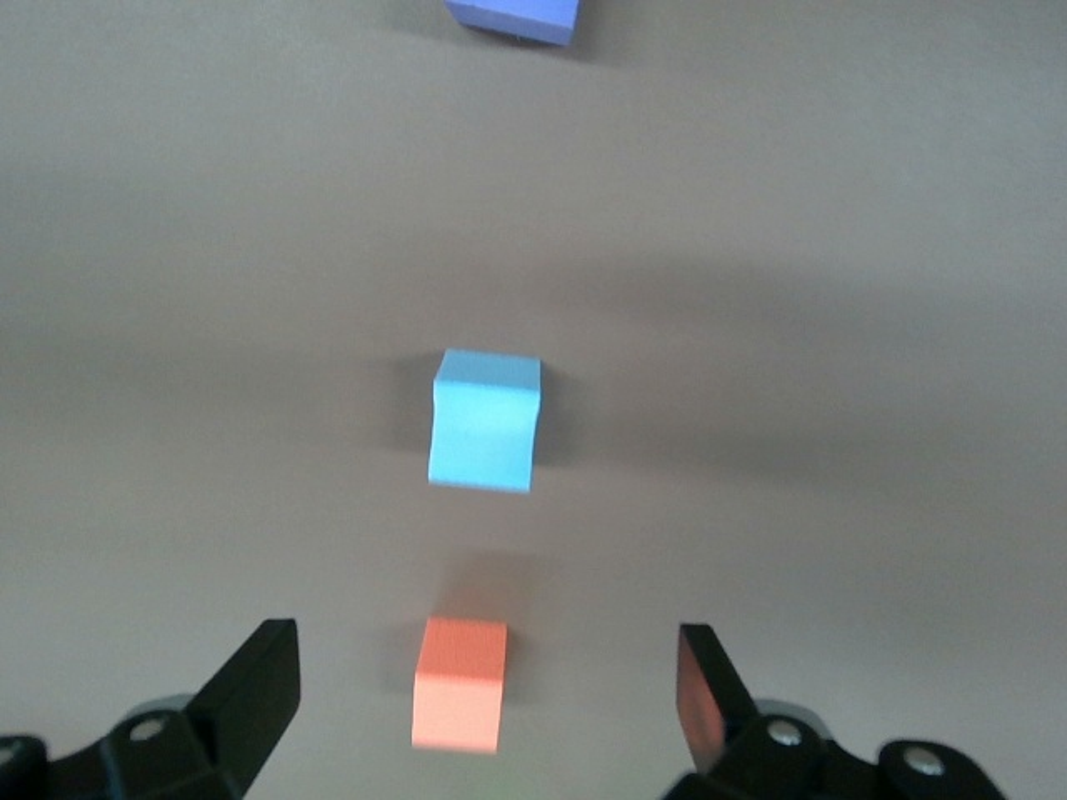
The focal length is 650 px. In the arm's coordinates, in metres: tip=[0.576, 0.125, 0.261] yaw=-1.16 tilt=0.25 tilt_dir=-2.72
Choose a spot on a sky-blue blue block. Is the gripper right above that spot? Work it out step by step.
Sky-blue blue block: pixel (487, 392)
Spot straight below the gripper: (514, 348)
Error right in the picture ≈ -0.013 m
Error up in the picture ≈ -0.008 m
Picture right, in the arm's axes = (cos(yaw), sin(yaw)) = (cos(-1.16), sin(-1.16)) = (0.399, -0.917)
Picture up, in the arm's axes = (-sin(yaw), cos(yaw)) = (0.917, 0.399)
Move = error right × picture right + error up × picture up = -0.013 × (0.399, -0.917) + (-0.008) × (0.917, 0.399) = (-0.013, 0.009) m
Goal = tip + move = (0.576, 0.125) + (-0.013, 0.009) = (0.563, 0.134) m
Length of the move = √((-0.013)² + 0.009²) = 0.016 m
Lined up (within 0.02 m)? 0.016 < 0.02, so yes
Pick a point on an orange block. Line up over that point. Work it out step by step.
Orange block: pixel (460, 659)
Spot straight below the gripper: (514, 348)
Error right in the picture ≈ -0.042 m
Error up in the picture ≈ -0.217 m
Picture right, in the arm's axes = (cos(yaw), sin(yaw)) = (cos(-1.16), sin(-1.16)) = (0.399, -0.917)
Picture up, in the arm's axes = (-sin(yaw), cos(yaw)) = (0.917, 0.399)
Move = error right × picture right + error up × picture up = -0.042 × (0.399, -0.917) + (-0.217) × (0.917, 0.399) = (-0.216, -0.048) m
Goal = tip + move = (0.576, 0.125) + (-0.216, -0.048) = (0.360, 0.077) m
Length of the move = √((-0.216)² + (-0.048)²) = 0.221 m
Lined up already (within 0.02 m)? 0.221 ≥ 0.02, so no
